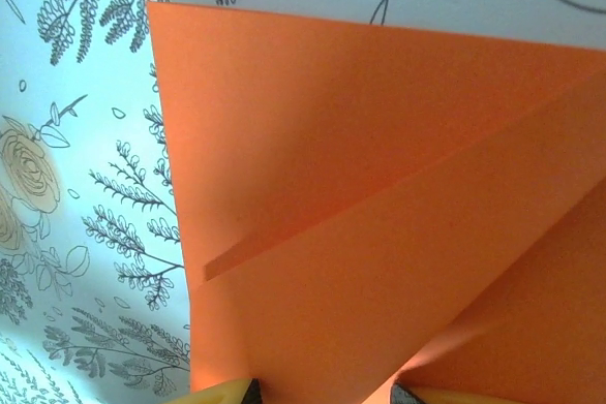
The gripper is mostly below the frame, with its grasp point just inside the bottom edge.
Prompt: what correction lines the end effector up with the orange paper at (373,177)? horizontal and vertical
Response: 5 millimeters right / 53 millimeters up

